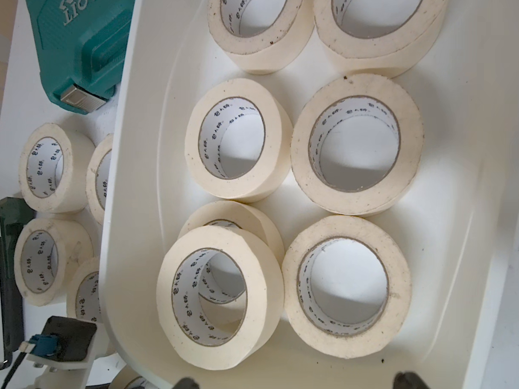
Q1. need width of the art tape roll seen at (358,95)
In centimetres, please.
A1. 11.1 centimetres.

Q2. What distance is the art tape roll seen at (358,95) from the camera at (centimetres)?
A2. 25.1 centimetres.

